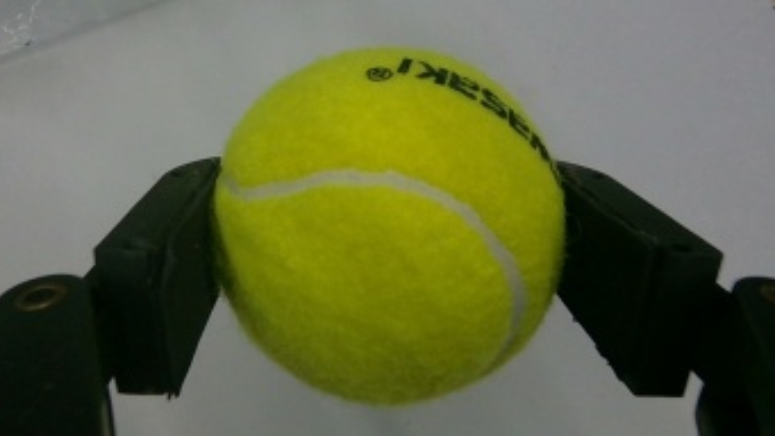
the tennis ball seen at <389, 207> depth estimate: 69 mm.
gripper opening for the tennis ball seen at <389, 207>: 57 mm.
